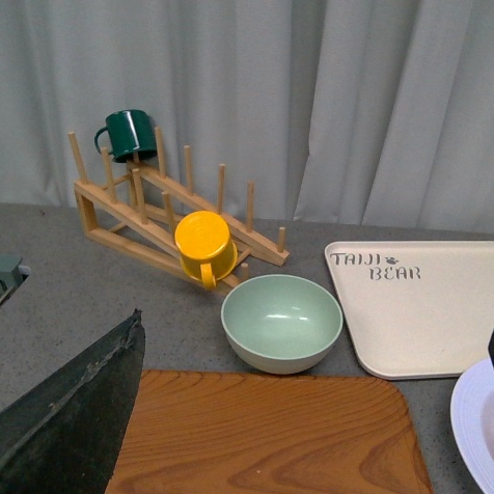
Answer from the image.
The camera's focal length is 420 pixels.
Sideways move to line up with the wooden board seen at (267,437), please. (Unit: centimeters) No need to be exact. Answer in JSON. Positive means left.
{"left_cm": 2}
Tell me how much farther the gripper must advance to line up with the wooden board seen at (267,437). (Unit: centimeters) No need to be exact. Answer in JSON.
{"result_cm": 17}
